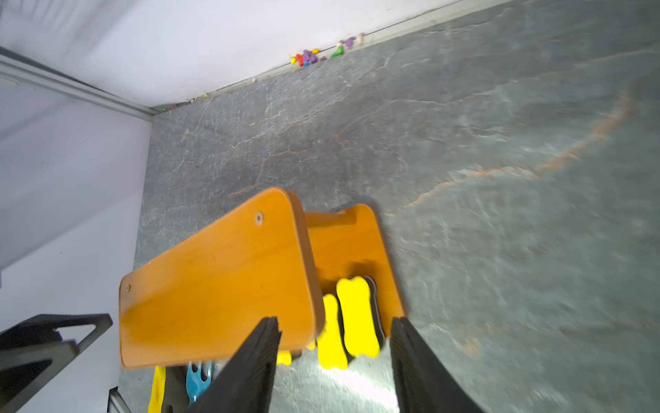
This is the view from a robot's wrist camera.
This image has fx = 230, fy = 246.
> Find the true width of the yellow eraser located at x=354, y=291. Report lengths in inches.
approximately 1.3 in
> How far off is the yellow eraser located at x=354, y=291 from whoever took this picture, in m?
approximately 0.246 m
